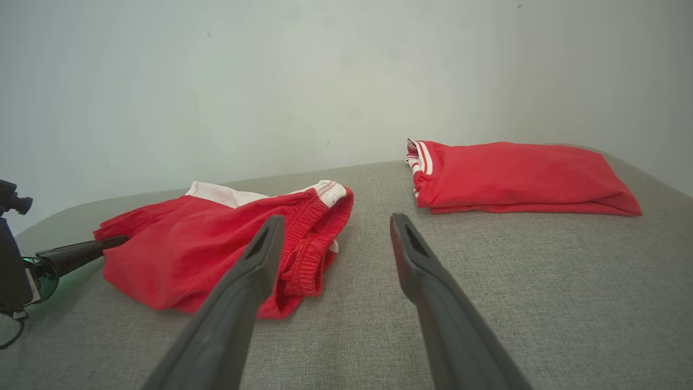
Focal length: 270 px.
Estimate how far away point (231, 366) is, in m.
0.06
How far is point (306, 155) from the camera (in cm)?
58.9
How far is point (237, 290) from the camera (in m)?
0.07
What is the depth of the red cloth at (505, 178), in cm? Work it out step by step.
True size ≈ 19.9 cm
Edge pixels: (414, 176), (620, 181)
Size in pixels = √((620 - 414)² + (181 - 176)²) = 206 px
Depth = focal length × true size / size in pixels = 270 × 19.9 / 206 = 26.1 cm
